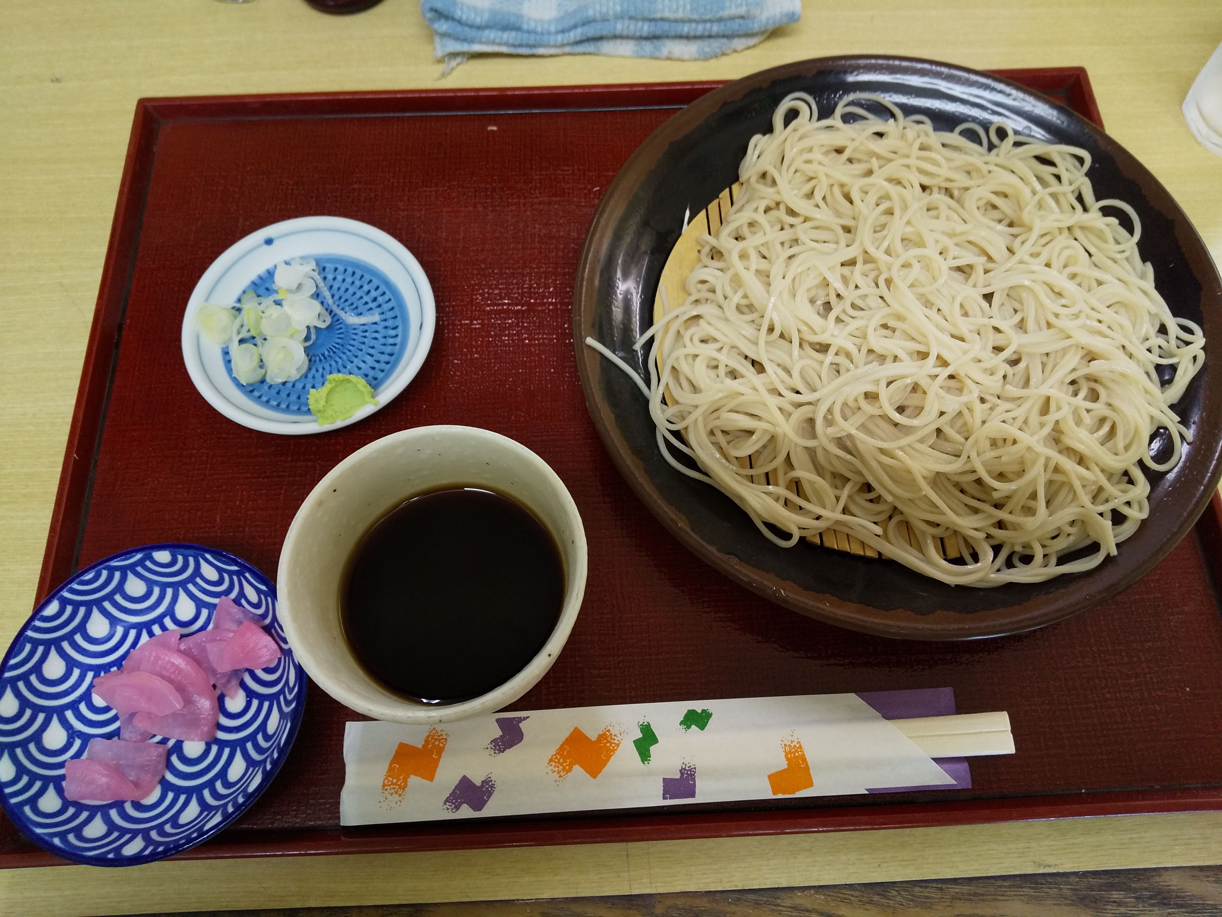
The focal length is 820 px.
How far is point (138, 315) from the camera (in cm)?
29.5
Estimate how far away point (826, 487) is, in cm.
25.2
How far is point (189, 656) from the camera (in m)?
0.23
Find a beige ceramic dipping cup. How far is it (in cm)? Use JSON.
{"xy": [372, 503], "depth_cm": 21.6}
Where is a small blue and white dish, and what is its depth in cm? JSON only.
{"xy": [334, 346], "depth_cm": 28.1}
